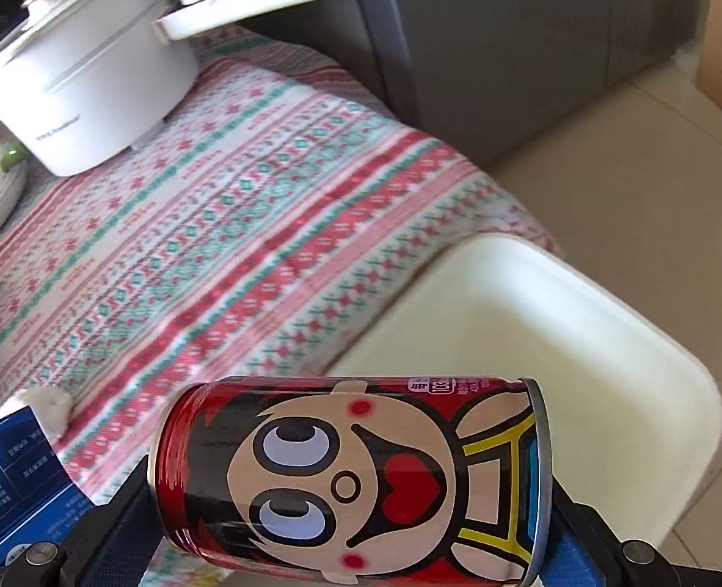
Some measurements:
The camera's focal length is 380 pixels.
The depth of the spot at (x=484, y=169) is 67.1 centimetres.
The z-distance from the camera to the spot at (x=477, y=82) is 49.8 centimetres.
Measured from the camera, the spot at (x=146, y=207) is 34.4 centimetres away.
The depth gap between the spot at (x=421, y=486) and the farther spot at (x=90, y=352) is 19.7 centimetres.
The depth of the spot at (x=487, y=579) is 7.7 centimetres.
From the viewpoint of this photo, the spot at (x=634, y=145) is 64.1 centimetres away.
